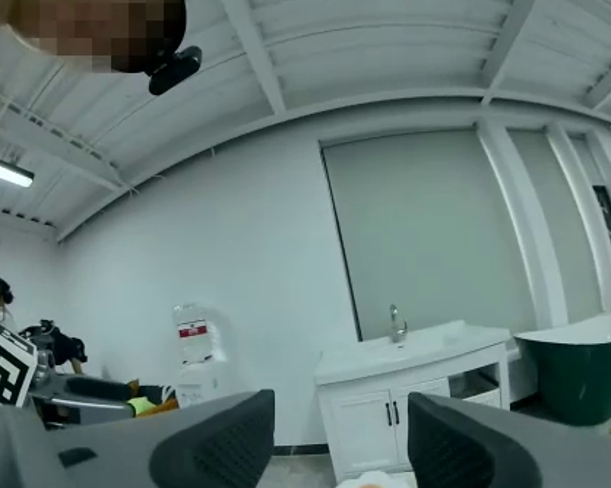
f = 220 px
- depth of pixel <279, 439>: 1.28 meters
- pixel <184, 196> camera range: 2.01 meters
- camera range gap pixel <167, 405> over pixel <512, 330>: 0.21 meters
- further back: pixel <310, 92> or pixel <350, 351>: pixel <310, 92>
